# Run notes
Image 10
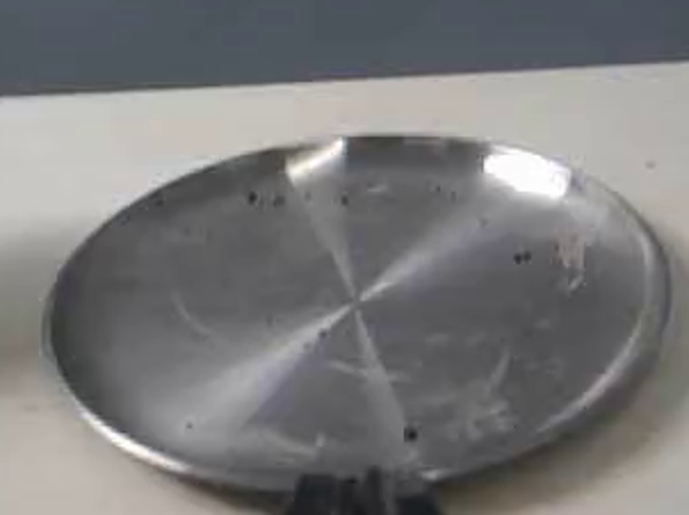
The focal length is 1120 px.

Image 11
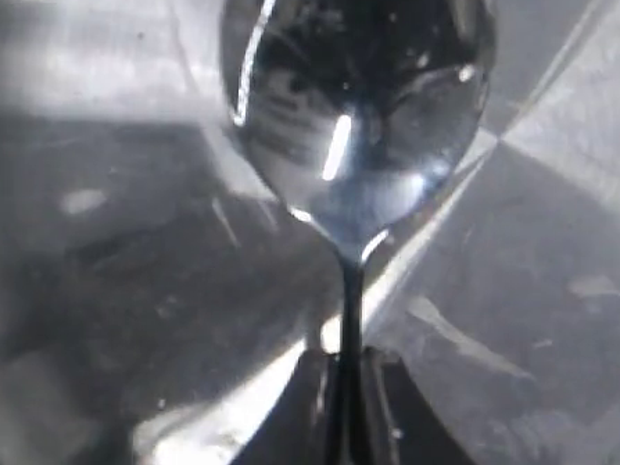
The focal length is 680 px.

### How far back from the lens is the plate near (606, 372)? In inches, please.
6.5 inches

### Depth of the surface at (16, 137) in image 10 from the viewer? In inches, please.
25.9 inches

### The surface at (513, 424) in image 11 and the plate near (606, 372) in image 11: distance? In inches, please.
1.0 inches

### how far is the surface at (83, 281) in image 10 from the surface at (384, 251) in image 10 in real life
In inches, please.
5.3 inches

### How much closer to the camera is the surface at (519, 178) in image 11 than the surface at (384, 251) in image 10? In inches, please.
14.0 inches

